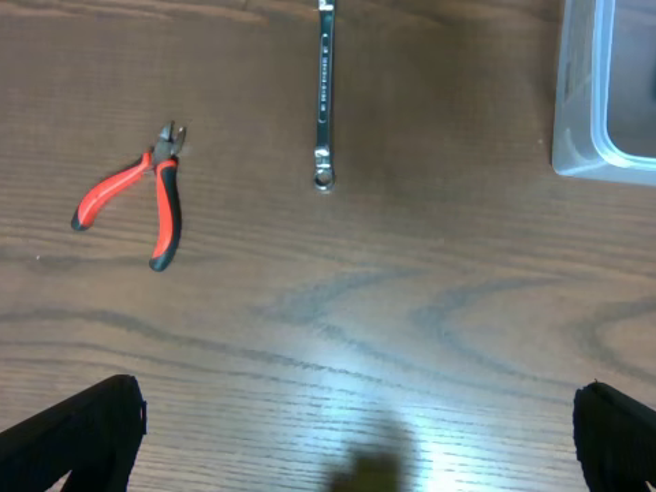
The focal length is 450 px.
With the gripper as reference, the pliers sits to the left.
Taken left-right from the claw, the silver wrench is located 26 millimeters to the left.
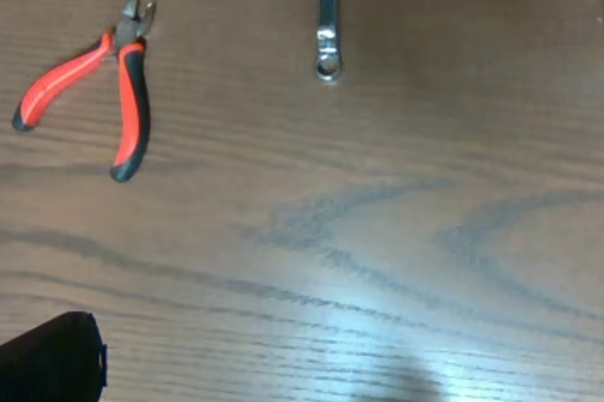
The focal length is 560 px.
With the gripper as reference, the silver wrench @ (329, 62) sits to the left.
Taken left-right from the claw, the pliers is located 153 millimeters to the left.
